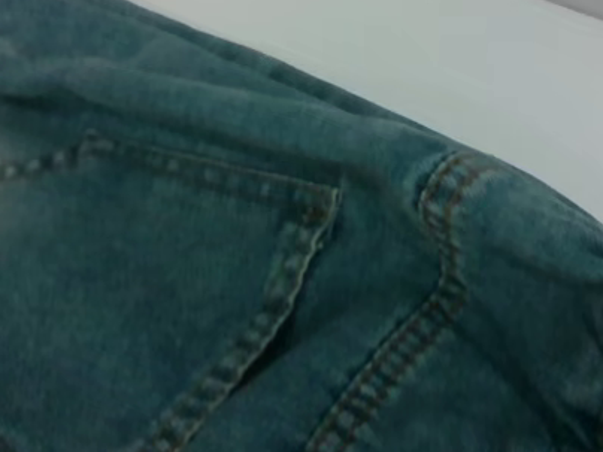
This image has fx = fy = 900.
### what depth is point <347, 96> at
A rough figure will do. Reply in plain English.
That's 13 inches.

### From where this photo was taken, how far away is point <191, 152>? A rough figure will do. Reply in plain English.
Maybe 12 inches.

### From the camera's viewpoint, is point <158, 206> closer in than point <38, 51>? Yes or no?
Yes.

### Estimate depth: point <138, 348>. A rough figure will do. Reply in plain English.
Its depth is about 11 inches.

